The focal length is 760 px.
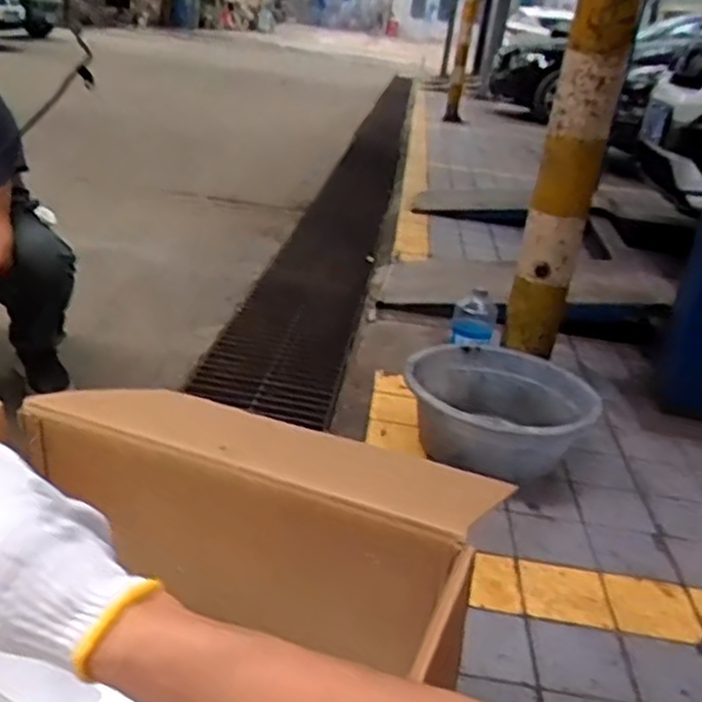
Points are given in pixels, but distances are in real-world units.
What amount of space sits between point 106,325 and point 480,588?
4.205 ft

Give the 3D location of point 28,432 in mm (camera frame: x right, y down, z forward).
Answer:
(-389, 99, 897)

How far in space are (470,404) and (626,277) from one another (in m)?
1.056

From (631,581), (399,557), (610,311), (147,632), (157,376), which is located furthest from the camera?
(610,311)

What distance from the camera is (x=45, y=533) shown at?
0.379 metres

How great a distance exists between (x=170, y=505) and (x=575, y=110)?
1.382 m

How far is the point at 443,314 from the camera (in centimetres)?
258.6

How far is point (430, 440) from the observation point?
165.0cm

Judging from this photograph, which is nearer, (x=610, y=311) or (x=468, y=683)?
(x=468, y=683)

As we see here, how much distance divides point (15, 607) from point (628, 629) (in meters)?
1.179

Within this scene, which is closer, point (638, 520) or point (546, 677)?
point (546, 677)

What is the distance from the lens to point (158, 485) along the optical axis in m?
0.834

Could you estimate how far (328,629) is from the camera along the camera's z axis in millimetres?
775

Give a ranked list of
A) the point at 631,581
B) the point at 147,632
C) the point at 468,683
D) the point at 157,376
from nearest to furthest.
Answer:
the point at 147,632
the point at 468,683
the point at 631,581
the point at 157,376

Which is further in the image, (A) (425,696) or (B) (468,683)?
(B) (468,683)

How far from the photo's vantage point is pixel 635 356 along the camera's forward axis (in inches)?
95.25

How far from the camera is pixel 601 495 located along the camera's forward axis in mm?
1664

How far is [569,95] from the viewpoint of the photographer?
1.799m

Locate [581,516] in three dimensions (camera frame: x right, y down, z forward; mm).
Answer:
(474, 342, 1581)

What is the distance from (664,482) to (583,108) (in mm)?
867

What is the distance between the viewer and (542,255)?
1.915 meters

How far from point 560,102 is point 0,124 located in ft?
4.115

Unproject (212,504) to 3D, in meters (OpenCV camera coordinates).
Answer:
(-0.150, 0.166, 0.812)
